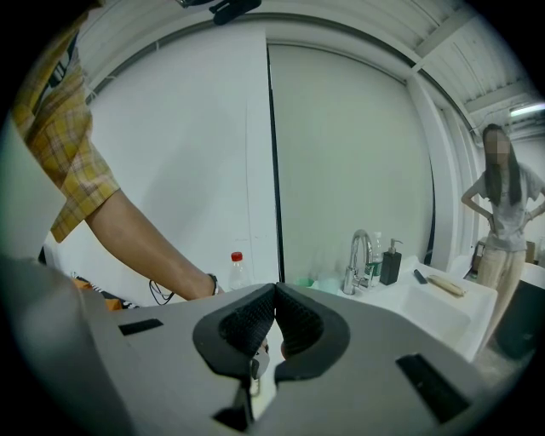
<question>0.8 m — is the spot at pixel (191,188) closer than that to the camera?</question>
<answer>yes</answer>
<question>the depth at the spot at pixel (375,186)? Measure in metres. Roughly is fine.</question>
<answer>0.71 m</answer>
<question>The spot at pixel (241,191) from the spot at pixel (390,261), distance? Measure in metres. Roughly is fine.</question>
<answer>0.66 m</answer>
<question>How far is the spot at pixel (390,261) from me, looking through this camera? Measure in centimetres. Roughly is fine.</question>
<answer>41 cm</answer>
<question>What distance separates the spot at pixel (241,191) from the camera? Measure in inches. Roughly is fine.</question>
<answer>18 in</answer>
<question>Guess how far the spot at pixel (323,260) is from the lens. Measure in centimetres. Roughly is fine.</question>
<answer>71 cm</answer>
